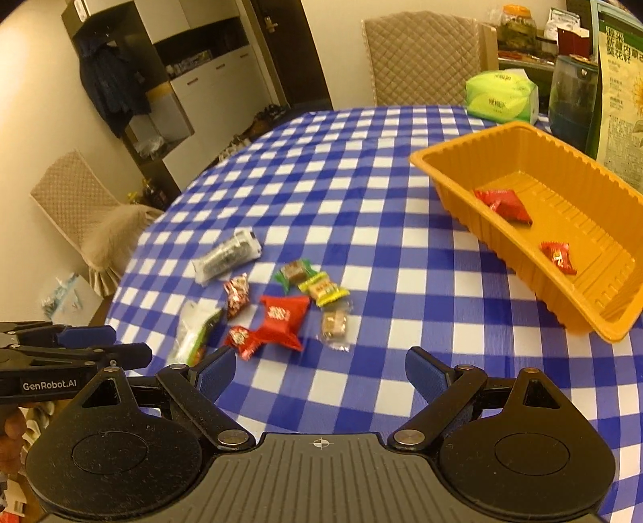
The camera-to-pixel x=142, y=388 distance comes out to 0.08 metres.
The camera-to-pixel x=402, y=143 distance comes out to 0.44 metres.
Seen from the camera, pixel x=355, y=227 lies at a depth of 0.34 metres.
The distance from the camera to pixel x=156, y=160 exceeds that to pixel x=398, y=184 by 1.48 metres.
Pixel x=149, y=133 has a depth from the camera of 1.95 metres.
